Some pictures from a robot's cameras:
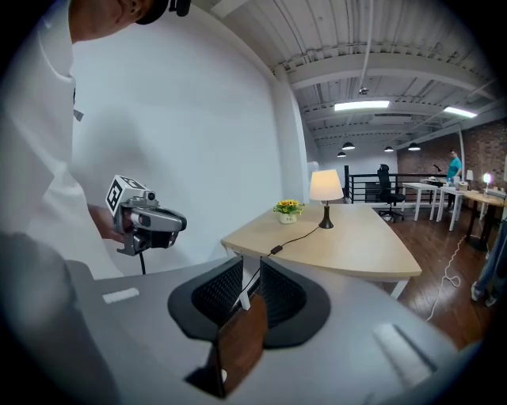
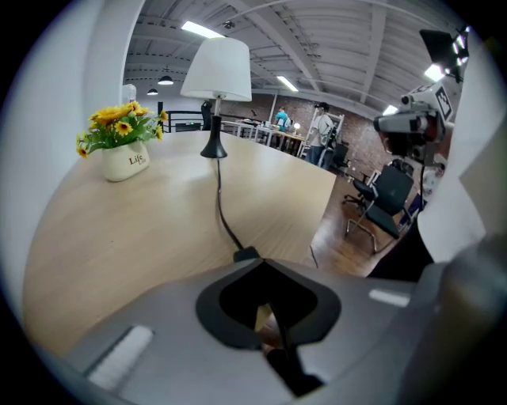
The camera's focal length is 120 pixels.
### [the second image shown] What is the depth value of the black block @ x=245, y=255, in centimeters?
Its depth is about 11.6 centimeters.

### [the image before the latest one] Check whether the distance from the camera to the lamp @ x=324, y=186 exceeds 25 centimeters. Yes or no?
Yes.

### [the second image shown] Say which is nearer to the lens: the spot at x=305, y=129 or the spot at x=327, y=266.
The spot at x=327, y=266 is nearer.

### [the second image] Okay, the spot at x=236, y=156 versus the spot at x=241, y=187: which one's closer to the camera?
Closer: the spot at x=241, y=187

